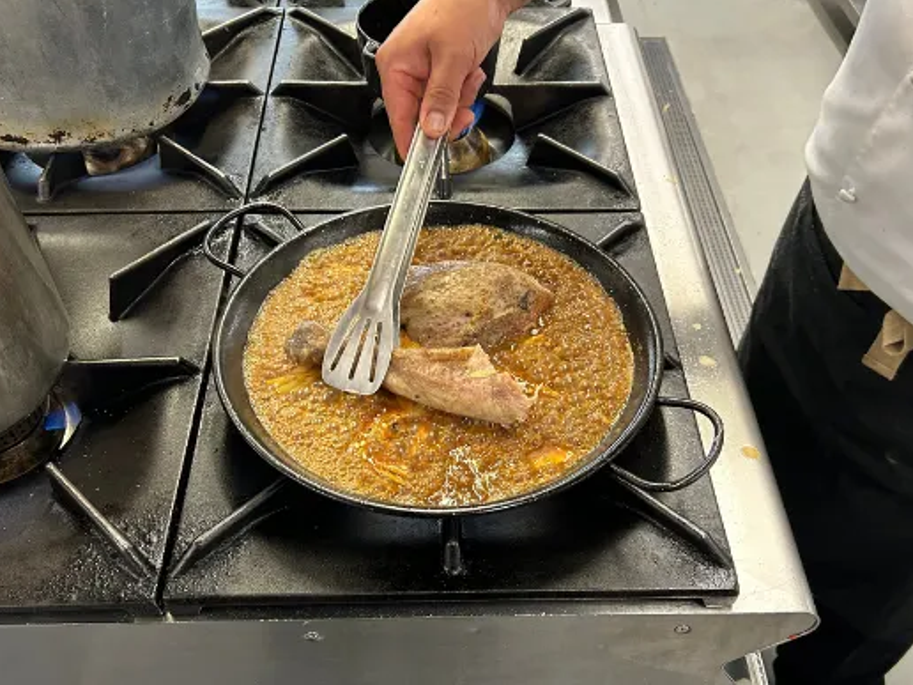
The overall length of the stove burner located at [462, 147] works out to 12.3 centimetres.
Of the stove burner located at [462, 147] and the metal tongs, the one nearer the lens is the metal tongs.
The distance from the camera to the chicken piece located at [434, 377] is 77.6 centimetres.
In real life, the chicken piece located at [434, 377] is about 16.1 centimetres long.
